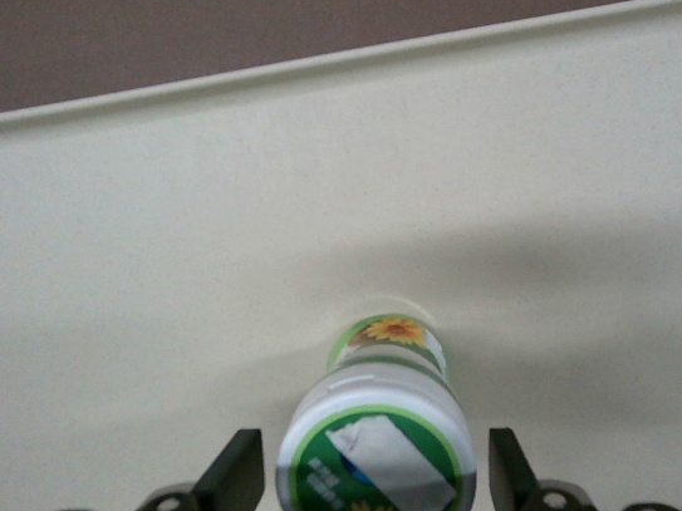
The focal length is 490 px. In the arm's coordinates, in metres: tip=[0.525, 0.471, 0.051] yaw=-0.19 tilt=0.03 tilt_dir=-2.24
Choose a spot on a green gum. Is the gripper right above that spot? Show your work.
Green gum: pixel (377, 481)
Spot straight below the gripper: (377, 440)
Offset right in the picture ≈ 0.003 m
Offset up in the picture ≈ 0.003 m
Picture right, in the arm's axes = (cos(yaw), sin(yaw)) = (cos(-0.19), sin(-0.19)) = (0.982, -0.189)
Picture up, in the arm's axes = (-sin(yaw), cos(yaw)) = (0.189, 0.982)
Move = offset right × picture right + offset up × picture up = 0.003 × (0.982, -0.189) + 0.003 × (0.189, 0.982) = (0.004, 0.002) m
Goal = tip + move = (0.525, 0.471) + (0.004, 0.002) = (0.529, 0.473) m
Distance to move = √(0.004² + 0.002²) = 0.004 m
Lined up (within 0.02 m)? 0.004 < 0.02, so yes
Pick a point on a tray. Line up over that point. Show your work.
Tray: pixel (565, 161)
Spot straight below the gripper: (377, 440)
Offset right in the picture ≈ 0.074 m
Offset up in the picture ≈ 0.090 m
Picture right, in the arm's axes = (cos(yaw), sin(yaw)) = (cos(-0.19), sin(-0.19)) = (0.982, -0.189)
Picture up, in the arm's axes = (-sin(yaw), cos(yaw)) = (0.189, 0.982)
Move = offset right × picture right + offset up × picture up = 0.074 × (0.982, -0.189) + 0.090 × (0.189, 0.982) = (0.090, 0.074) m
Goal = tip + move = (0.525, 0.471) + (0.090, 0.074) = (0.615, 0.545) m
Distance to move = √(0.090² + 0.074²) = 0.117 m
Lined up before the move (within 0.02 m)? 0.117 ≥ 0.02, so no
